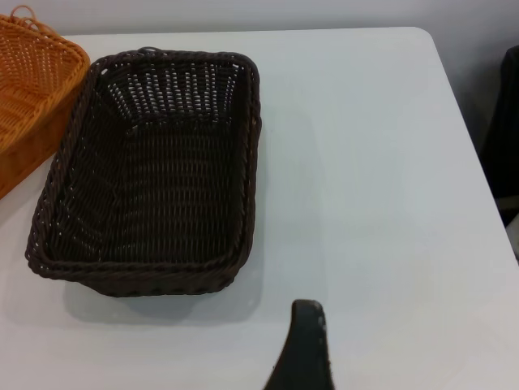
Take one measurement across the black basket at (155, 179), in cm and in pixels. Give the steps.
Real size: about 20.6 cm
Edge pixels: (51, 166), (255, 180)
Size in the image = sqrt((255 - 51)^2 + (180 - 166)^2) = 204 px
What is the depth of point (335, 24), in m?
0.797
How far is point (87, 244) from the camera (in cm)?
50.9
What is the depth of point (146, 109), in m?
0.645
